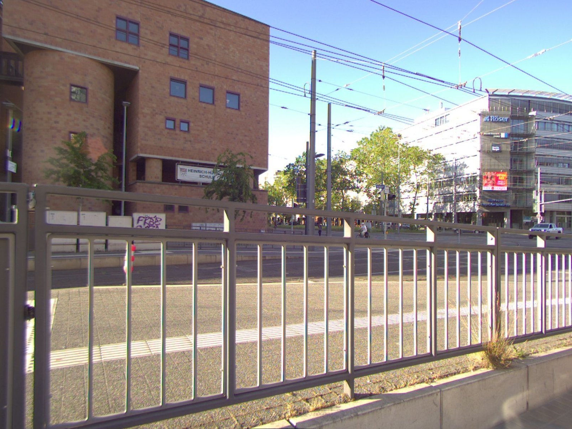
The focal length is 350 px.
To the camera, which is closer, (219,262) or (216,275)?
(216,275)

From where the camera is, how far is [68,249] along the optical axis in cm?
1189

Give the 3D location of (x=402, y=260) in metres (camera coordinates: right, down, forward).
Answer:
(4.00, 1.54, 12.21)

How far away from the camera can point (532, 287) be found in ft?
22.5

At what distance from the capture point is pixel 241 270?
31.5ft

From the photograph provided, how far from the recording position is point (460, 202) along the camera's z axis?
70.5 metres

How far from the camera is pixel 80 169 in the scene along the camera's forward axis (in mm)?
20828

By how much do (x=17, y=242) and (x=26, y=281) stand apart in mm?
5183

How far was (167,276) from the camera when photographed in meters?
8.25

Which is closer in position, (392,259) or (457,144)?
(392,259)

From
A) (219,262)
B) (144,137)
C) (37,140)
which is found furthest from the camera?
(144,137)

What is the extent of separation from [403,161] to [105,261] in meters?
60.2

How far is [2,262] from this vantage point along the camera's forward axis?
8831 mm

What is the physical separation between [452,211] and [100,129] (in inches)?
2403

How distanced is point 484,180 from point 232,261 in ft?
218

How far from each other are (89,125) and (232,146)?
462 inches

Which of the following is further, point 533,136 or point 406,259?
point 533,136

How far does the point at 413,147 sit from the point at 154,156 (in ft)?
153

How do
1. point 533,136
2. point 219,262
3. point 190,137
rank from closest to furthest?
point 219,262 < point 190,137 < point 533,136

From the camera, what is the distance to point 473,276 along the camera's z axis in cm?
905

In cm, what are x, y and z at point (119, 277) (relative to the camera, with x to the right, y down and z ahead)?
(-376, 136, 788)

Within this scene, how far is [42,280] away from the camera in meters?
7.61

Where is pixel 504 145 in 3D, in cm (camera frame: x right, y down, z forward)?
(4068, -1238, 6611)
